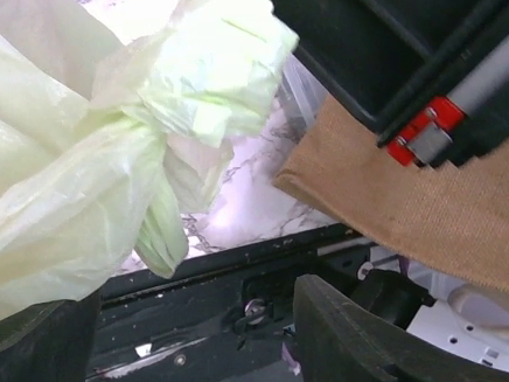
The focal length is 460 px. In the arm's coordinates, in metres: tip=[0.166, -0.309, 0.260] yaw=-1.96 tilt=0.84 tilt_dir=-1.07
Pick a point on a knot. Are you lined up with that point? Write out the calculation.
Knot: pixel (181, 95)
Spot straight below the gripper: (23, 186)
Offset right in the image ≈ -0.012 m (measured in the arm's xy plane; from this camera angle, the point appears right of the landing spot)
Offset up in the image ≈ 0.059 m
Image right, in the arm's axes = (cos(yaw), sin(yaw)) = (cos(-1.96), sin(-1.96)) = (-0.379, -0.925)
Image up, in the arm's axes = (-sin(yaw), cos(yaw)) = (0.925, -0.379)
Move = offset right * image right + offset up * image up = -0.012 * (-0.379, -0.925) + 0.059 * (0.925, -0.379) = (0.059, -0.011) m
Goal = tip + move = (0.166, -0.309) + (0.059, -0.011) = (0.225, -0.320) m
Length of the move = sqrt(0.059^2 + (-0.011)^2) = 0.060 m
Lined up (within 0.02 m)? 0.060 >= 0.02, so no
